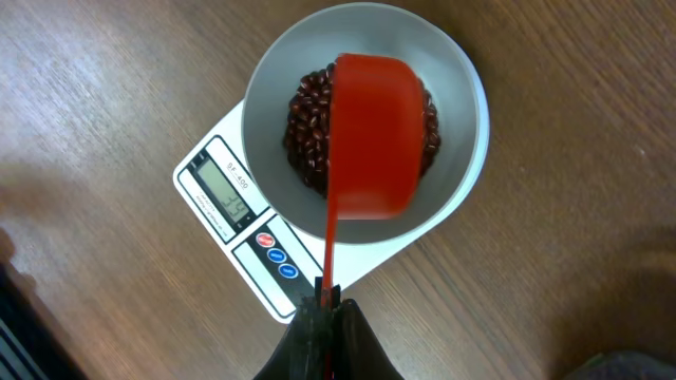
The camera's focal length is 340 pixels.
Question: Relative to the camera, is the spot at (427, 114) farther off than the spot at (132, 265)?
Answer: No

Question: The spot at (420, 320) is how far from the camera (centimeters)? Round it.
Answer: ~26 cm

Question: Work out whether the spot at (597, 65) or the spot at (105, 225) is the more distant one.
Answer: The spot at (105, 225)

Question: For this image, determine the depth of the spot at (190, 189). I need it in centimeters. Round it.
Answer: ~27 cm

Question: Range to the spot at (69, 137) (centimeters)? Round it.
Answer: ~31 cm

Question: For the log: distance between the spot at (427, 114) and the spot at (597, 65) (centimeters)? Round it.
Answer: ~13 cm

Question: Estimate the true distance between the spot at (69, 137) and the spot at (132, 265). I need it in centimeters. Round it.
Answer: ~13 cm

